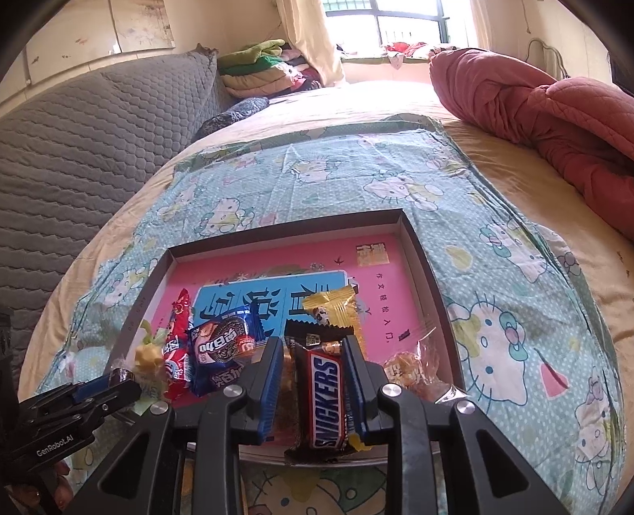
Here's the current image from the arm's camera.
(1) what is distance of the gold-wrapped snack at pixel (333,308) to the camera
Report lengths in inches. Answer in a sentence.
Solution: Relative to the camera, the gold-wrapped snack at pixel (333,308) sits at a depth of 6.8in.
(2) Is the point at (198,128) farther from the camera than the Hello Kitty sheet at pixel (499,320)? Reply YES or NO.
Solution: YES
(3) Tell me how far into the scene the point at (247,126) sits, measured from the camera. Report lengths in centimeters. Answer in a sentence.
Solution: Looking through the camera, the point at (247,126) is about 85.3cm away.
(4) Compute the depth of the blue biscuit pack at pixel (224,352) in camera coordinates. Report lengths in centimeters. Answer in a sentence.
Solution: The blue biscuit pack at pixel (224,352) is at a depth of 16.9cm.
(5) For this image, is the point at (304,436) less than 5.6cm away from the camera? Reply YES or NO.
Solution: NO
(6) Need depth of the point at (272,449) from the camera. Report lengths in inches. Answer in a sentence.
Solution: The distance from the camera to the point at (272,449) is 4.8in.
